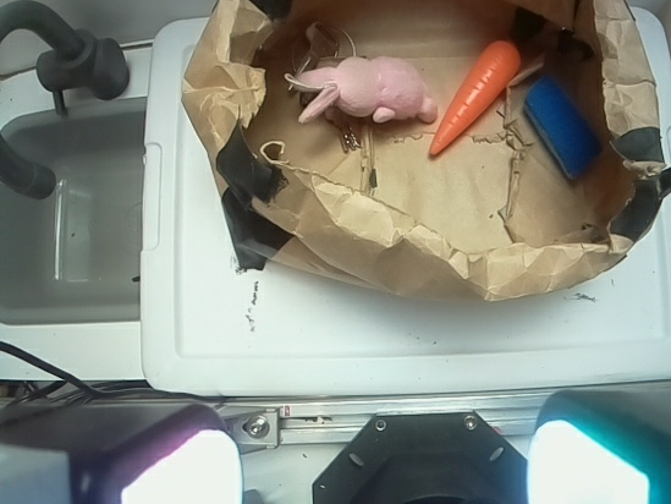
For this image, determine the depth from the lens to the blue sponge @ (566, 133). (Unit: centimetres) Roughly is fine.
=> 28 centimetres, roughly.
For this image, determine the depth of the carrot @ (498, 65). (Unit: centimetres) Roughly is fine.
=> 28 centimetres, roughly.
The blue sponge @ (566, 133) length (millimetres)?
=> I'd put the blue sponge @ (566, 133) at 70 millimetres.
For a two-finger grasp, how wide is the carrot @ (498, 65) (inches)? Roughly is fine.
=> Best guess: 1 inch.
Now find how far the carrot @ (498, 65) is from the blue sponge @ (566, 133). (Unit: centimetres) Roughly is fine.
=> I'd say 7 centimetres.
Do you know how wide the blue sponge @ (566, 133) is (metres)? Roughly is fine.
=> I'd estimate 0.03 metres.
